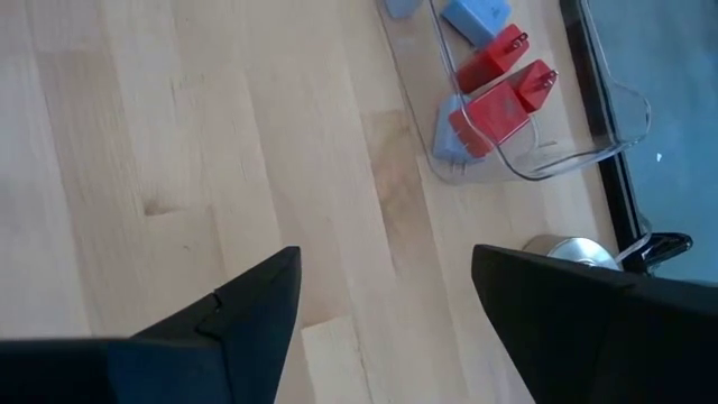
**Question:** Where along the depth axis is the spot at 716,173, counting from the camera? Measure in cm. Tell me briefly.
**Answer:** 188.7 cm, roughly.

**Question:** Of the spot at 45,210 and the spot at 541,153, which one is farther from the camera? Answer in a sentence.
**Answer:** The spot at 541,153 is the farther one.

**Question:** How far is the spot at 564,111 from where the picture was taken? Measure in cm. Answer in a sentence.
**Answer:** I'd say 42.3 cm.

**Question:** Is the spot at 269,181 more distant from the camera than 50 cm? Write 1 for yes and 0 for no.
**Answer:** 0

